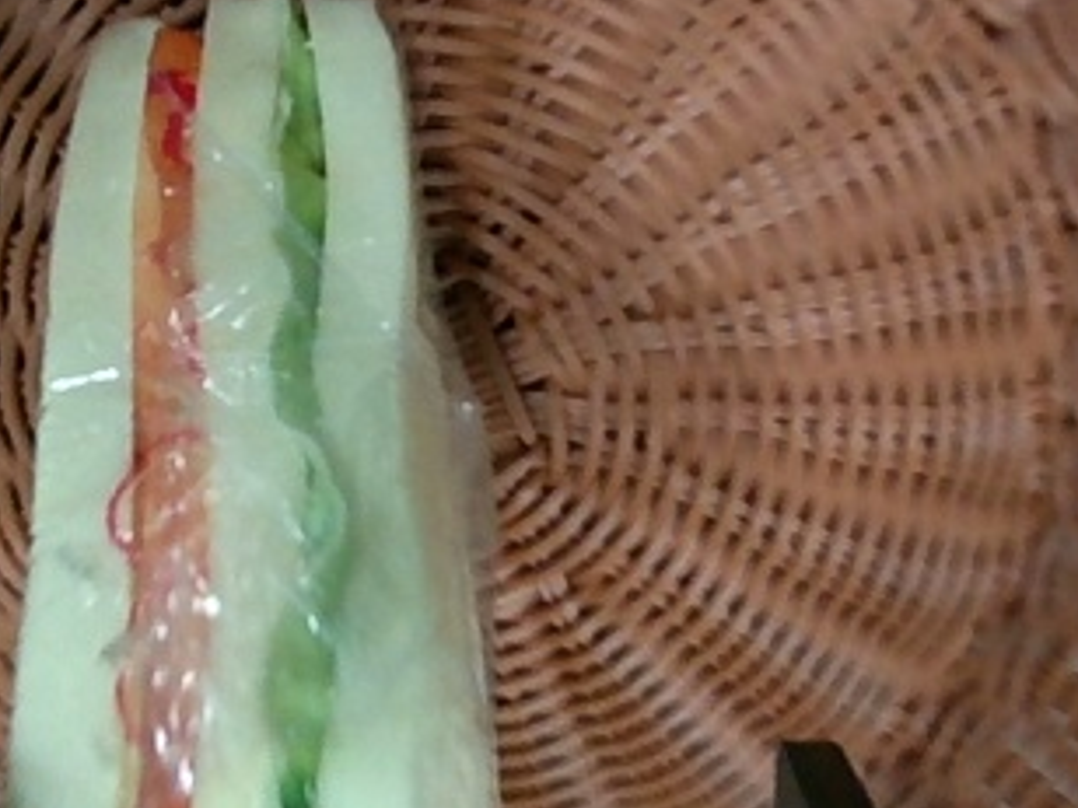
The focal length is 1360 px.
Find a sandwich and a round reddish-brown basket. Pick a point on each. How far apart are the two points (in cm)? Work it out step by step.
Sandwich: at (253, 561), depth: about 15.8 cm
Round reddish-brown basket: at (946, 180), depth: about 22.4 cm
Gap across the image: about 11.0 cm
Depth gap = 22.4 - 15.8 = 6.6 cm
Straight-line distance = sqrt(gap across the image^2 + depth gap^2) = sqrt(11.0^2 + 6.6^2) = 12.8 cm
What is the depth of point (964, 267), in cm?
22.7
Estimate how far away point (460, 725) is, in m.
0.164
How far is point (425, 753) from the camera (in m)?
0.157
